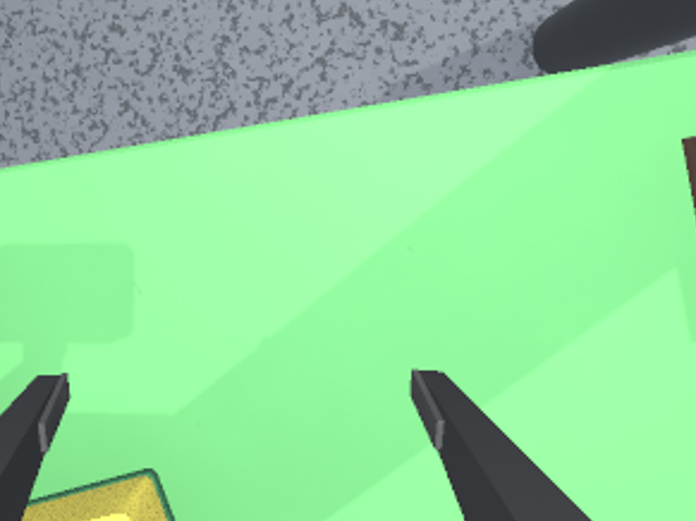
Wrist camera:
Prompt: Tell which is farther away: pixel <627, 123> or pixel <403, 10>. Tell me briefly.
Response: That would be pixel <403, 10>.

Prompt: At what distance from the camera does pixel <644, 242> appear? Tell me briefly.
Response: Roughly 10.0 inches from the viewpoint.

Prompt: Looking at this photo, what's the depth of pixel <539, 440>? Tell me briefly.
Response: That's 10.5 inches.

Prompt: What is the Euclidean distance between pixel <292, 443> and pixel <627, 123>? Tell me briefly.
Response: Roughly 6.5 inches.

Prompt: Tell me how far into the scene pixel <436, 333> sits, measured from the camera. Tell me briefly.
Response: Approximately 10.2 inches.

